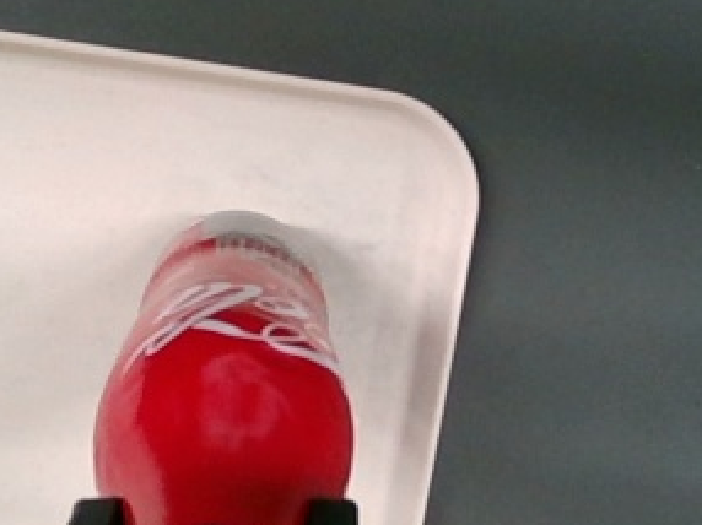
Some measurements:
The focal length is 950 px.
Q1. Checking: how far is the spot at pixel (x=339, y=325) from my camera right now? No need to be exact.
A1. Along the camera's viewing axis, the spot at pixel (x=339, y=325) is 32cm out.

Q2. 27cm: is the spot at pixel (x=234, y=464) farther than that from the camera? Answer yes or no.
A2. no

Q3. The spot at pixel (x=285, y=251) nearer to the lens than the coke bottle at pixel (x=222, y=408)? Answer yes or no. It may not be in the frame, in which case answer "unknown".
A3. no

